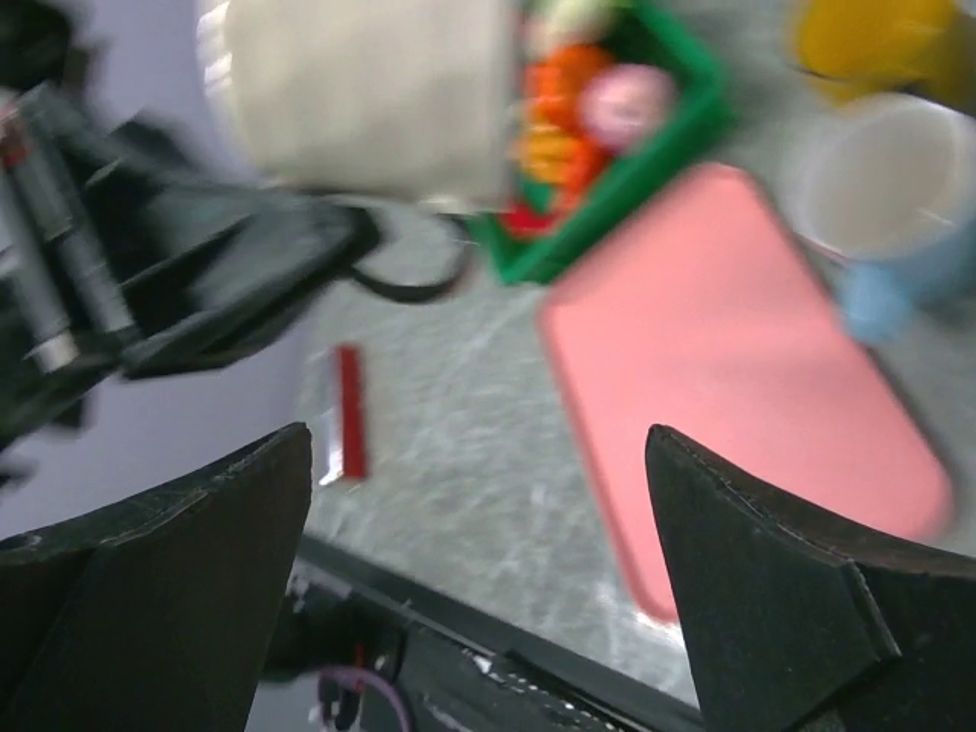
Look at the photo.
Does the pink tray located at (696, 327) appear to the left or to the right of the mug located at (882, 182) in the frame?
Left
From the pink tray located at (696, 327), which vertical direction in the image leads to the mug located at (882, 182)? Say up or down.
Up
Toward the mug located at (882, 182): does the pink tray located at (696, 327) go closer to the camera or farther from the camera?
Closer
